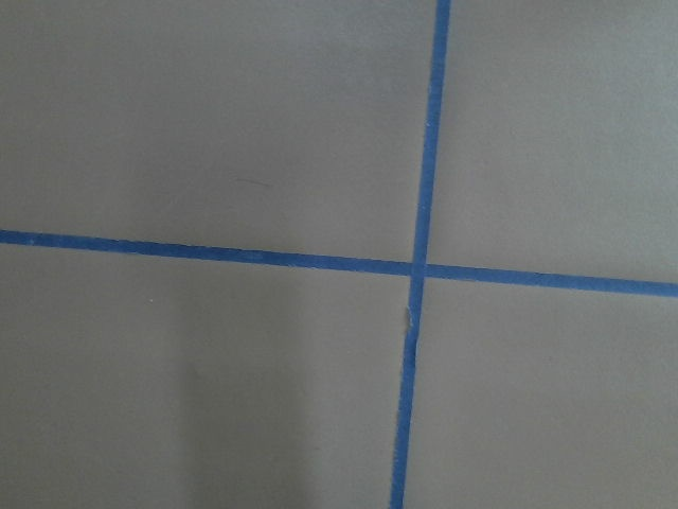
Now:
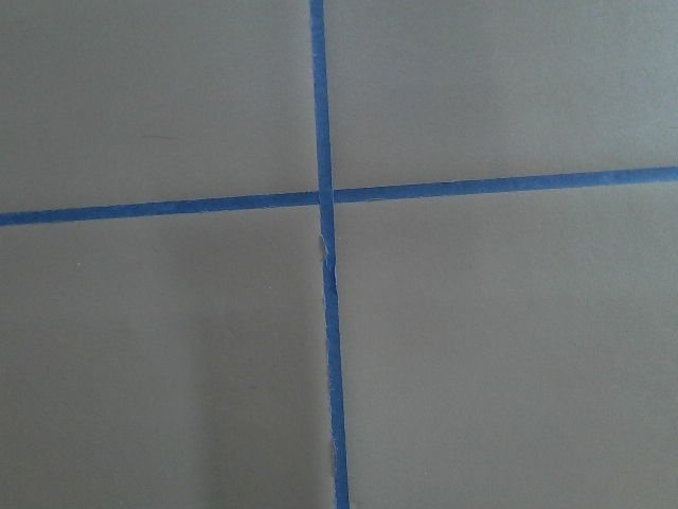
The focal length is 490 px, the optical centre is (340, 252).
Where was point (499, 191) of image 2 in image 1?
[589, 289]
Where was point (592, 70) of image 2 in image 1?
out of view
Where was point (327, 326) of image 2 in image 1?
[401, 398]
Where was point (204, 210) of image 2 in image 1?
[292, 264]
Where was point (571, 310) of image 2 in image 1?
[639, 413]
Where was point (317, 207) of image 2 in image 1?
[408, 278]
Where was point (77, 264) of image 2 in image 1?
[151, 300]
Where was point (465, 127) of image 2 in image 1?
[566, 222]
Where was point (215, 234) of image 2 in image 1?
[300, 291]
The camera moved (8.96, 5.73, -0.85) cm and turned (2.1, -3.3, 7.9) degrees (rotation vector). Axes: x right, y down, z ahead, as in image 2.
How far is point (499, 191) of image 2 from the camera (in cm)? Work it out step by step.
Same point in image 1: (589, 289)
Lens distortion: small
Without the rotation = (589, 289) rotated by (-2.1, 3.3, -7.9) degrees = (630, 271)
Disparity in x = 630 - 499 = 131 px
Pixels from centre = 630 - 340 = 290 px
Depth = (focal length · move right - pixels from centre · move ahead) / disparity = (490 · 8.96 - 290 · (-0.85)) / 131 = (4390.4 - (-246.5)) / 131 = 4636.9 / 131 = 35.4 cm
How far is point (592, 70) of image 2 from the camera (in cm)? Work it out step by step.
Same point in image 1: out of view, so can't triangulate
Depth by eye ≈ 34.9 cm
